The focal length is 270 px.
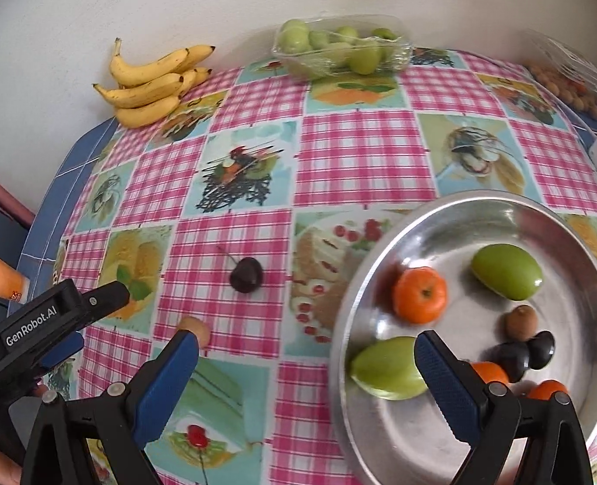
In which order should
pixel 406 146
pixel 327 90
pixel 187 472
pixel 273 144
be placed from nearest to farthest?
pixel 187 472 → pixel 406 146 → pixel 273 144 → pixel 327 90

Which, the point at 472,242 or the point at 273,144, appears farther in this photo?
the point at 273,144

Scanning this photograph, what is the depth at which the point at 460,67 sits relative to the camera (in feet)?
0.92

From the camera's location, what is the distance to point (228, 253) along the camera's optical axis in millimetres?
226

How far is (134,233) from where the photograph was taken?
27.1 cm

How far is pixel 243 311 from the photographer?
0.657 feet

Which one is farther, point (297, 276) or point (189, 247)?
point (189, 247)

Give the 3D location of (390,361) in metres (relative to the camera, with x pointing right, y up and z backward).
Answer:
(0.049, -0.064, -0.128)

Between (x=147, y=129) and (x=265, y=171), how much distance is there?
290mm

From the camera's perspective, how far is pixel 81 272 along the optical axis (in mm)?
277

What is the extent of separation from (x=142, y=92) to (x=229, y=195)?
29.6 centimetres

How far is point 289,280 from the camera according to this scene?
7.96 inches

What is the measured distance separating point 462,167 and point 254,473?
1.016ft

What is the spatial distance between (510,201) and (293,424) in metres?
0.23

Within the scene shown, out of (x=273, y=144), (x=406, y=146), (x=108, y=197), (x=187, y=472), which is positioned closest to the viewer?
(x=187, y=472)

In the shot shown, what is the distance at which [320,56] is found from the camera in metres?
0.27

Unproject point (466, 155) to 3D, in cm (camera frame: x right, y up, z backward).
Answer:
(16.1, 8.7, -21.3)

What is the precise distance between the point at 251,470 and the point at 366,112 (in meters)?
0.35

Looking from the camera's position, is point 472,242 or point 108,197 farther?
point 108,197

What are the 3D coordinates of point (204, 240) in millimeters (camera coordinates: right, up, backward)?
(-88, 3, -239)

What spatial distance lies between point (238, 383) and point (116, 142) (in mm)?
491

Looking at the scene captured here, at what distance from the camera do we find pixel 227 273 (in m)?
0.22

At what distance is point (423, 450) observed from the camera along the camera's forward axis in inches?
4.83
